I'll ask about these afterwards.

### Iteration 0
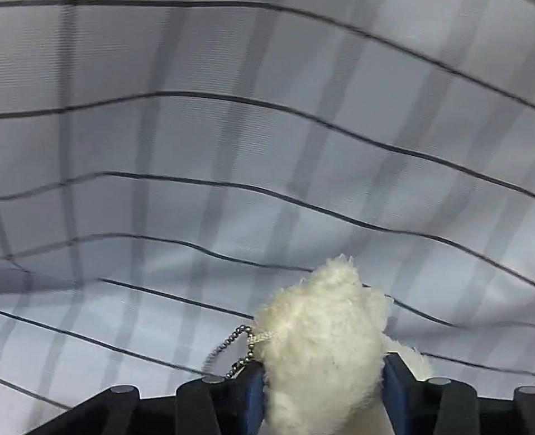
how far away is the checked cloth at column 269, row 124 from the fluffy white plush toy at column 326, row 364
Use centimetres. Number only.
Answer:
11.7
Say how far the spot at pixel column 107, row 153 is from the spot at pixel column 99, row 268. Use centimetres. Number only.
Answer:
7.2
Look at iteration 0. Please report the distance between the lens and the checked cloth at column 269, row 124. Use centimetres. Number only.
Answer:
19.7

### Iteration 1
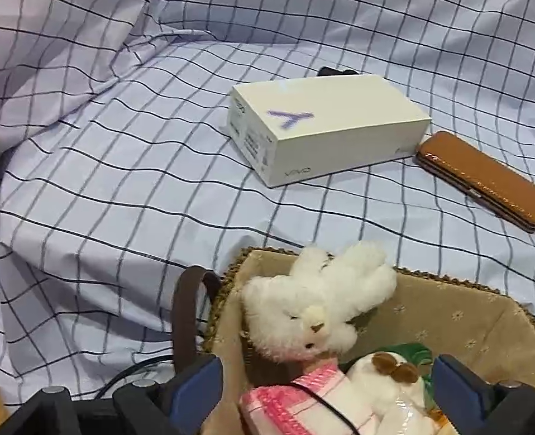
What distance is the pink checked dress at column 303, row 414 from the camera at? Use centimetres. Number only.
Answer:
19.9
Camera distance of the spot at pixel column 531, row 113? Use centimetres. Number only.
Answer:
49.5
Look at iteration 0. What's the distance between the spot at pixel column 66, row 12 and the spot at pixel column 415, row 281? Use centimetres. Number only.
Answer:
22.4

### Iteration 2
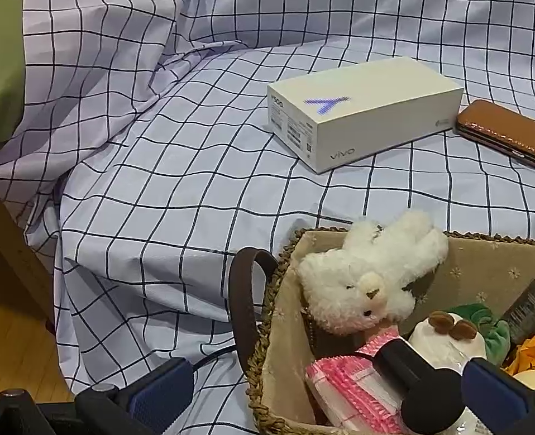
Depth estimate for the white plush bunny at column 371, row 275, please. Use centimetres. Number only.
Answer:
24.2
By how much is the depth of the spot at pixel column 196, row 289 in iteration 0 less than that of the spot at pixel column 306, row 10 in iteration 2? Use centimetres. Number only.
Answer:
29.8
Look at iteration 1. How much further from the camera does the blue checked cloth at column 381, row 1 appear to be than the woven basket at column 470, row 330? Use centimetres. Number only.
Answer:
22.3
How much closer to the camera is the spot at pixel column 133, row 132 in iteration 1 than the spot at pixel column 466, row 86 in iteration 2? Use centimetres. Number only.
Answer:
10.5
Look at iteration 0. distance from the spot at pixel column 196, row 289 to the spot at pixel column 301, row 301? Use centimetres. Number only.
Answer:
11.0
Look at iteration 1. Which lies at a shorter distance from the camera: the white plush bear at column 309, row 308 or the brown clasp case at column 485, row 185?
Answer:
white plush bear
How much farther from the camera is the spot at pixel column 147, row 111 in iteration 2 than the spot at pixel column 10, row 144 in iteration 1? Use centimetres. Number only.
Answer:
11.5
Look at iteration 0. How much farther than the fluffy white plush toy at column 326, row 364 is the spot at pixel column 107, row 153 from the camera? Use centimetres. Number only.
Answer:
6.6
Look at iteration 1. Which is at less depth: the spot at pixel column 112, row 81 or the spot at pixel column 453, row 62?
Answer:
spot at pixel column 112, row 81
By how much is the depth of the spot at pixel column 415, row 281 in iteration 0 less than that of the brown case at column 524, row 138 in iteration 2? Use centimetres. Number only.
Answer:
12.1
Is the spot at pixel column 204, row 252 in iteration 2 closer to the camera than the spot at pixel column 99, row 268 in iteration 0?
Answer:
nope
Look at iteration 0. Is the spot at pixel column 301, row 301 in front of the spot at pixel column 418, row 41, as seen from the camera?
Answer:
yep
